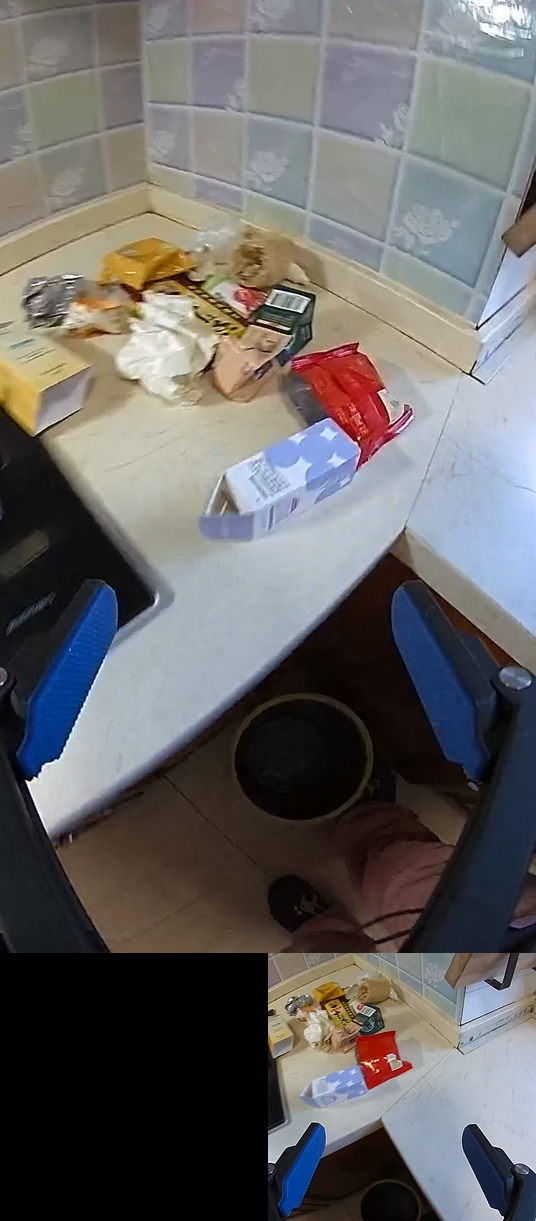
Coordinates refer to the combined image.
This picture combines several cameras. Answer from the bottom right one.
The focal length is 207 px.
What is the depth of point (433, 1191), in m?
0.237
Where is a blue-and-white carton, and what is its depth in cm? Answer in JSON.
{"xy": [335, 1090], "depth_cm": 31.3}
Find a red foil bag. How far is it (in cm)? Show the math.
Location: (381, 1055)
Opposite edges: (369, 1035), (391, 1078)
Span in pixels = sqrt((391 - 369)^2 + (1078 - 1035)^2) = 48 px
Physical span ≈ 8.6 cm
Depth = focal length * physical span / span in pixels = 207 * 8.6 / 48 = 37.1 cm
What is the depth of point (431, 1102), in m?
0.316
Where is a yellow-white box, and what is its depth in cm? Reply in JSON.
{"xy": [278, 1035], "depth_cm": 41.3}
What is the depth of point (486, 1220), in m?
0.199
